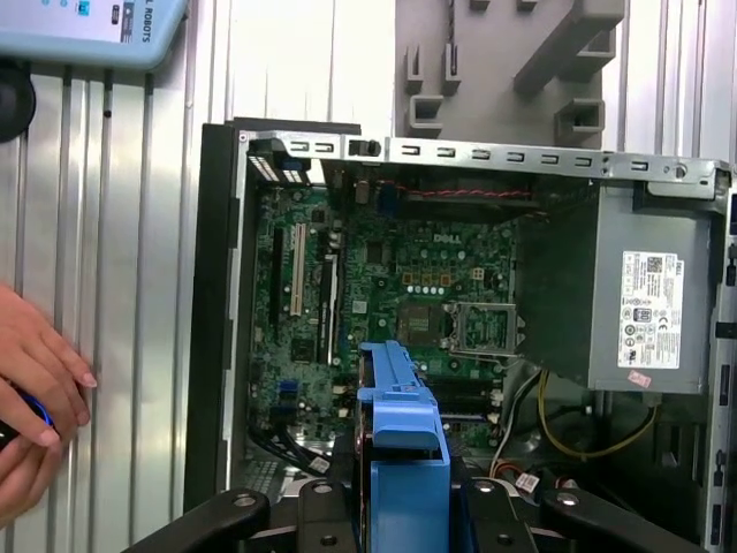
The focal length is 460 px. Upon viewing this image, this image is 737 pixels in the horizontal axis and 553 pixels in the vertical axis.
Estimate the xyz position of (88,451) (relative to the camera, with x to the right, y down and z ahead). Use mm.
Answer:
(-275, 168, 449)

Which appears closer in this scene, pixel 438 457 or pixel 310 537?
pixel 310 537

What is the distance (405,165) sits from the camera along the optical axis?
0.287m

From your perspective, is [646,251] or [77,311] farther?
[77,311]

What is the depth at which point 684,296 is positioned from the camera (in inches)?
11.99

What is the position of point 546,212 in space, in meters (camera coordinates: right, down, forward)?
(0.153, -0.058, 0.385)

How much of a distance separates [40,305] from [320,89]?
0.352 metres

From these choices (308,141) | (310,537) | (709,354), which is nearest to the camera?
(310,537)

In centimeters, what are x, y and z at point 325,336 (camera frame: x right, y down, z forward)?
(-3.2, 4.4, 36.7)

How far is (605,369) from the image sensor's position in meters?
0.303

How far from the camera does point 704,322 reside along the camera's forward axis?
0.998 ft

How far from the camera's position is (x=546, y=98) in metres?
0.456

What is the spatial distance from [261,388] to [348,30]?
14.35 inches

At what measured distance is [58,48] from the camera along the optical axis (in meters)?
0.415

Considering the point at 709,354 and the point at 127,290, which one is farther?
the point at 127,290

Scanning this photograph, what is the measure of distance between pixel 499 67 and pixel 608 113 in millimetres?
124

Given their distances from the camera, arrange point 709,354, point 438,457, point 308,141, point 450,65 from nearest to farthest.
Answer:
point 438,457 → point 308,141 → point 709,354 → point 450,65

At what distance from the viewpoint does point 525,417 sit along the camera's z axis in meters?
0.451

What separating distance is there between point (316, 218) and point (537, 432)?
0.990 ft

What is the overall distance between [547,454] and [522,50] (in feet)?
1.316

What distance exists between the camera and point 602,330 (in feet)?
0.996

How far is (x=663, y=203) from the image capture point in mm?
295

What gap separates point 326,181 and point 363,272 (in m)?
0.092
